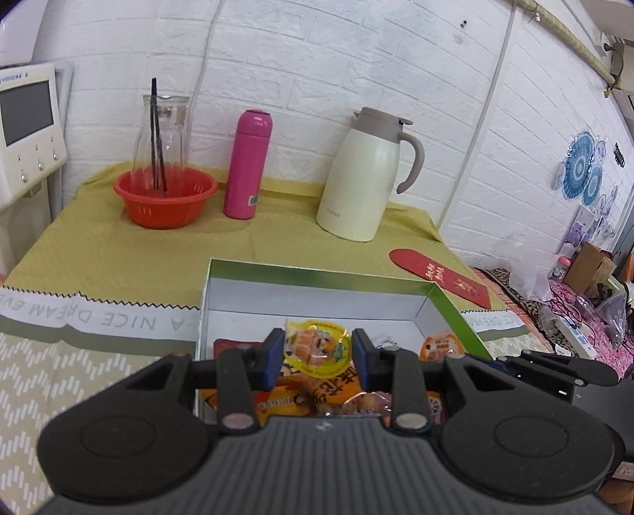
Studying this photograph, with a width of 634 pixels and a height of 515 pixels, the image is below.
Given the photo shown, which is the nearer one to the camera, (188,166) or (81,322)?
(81,322)

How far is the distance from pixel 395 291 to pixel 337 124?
15.55 inches

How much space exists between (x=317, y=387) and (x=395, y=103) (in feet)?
1.990

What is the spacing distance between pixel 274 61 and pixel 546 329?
0.983m

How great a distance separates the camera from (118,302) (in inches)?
10.59

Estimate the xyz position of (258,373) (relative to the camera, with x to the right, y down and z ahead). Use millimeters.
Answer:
(-24, 40, 99)

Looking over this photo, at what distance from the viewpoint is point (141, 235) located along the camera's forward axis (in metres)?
0.387

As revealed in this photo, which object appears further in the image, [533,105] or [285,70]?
[533,105]

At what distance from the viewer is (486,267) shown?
98.0 cm

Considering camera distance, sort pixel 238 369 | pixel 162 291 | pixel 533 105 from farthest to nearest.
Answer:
pixel 533 105
pixel 162 291
pixel 238 369

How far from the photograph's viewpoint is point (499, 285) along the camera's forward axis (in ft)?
2.697

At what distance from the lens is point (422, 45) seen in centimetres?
50.4

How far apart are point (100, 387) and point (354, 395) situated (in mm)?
216

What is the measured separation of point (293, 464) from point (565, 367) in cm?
20.5

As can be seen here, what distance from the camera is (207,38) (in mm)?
397

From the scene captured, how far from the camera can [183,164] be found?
43.6 centimetres

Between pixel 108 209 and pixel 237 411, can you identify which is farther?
pixel 108 209

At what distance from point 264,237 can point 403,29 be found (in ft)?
1.767

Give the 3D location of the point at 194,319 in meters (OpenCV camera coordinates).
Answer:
(-0.142, 0.061, 0.292)

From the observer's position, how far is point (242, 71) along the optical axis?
0.459 metres

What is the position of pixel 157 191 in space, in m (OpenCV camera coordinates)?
(-0.283, -0.120, 0.426)

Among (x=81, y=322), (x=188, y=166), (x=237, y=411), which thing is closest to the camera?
(x=237, y=411)

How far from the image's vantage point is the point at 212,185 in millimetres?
468
